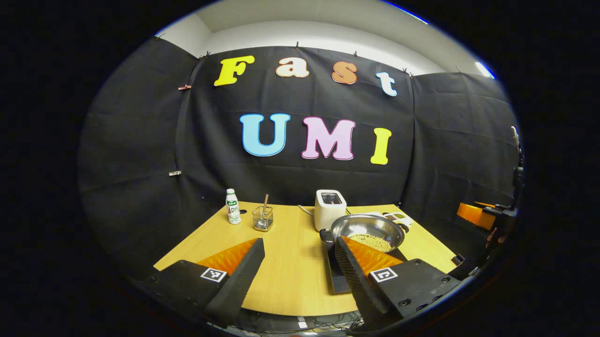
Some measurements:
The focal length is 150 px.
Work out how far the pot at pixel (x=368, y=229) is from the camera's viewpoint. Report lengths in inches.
20.7 in.
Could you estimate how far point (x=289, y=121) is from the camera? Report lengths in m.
0.926 m.
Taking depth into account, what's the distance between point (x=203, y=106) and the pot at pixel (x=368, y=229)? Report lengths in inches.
50.1 in.
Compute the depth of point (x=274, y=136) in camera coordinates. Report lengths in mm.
929 mm.
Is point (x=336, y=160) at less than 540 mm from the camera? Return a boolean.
False
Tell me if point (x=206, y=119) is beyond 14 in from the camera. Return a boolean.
True
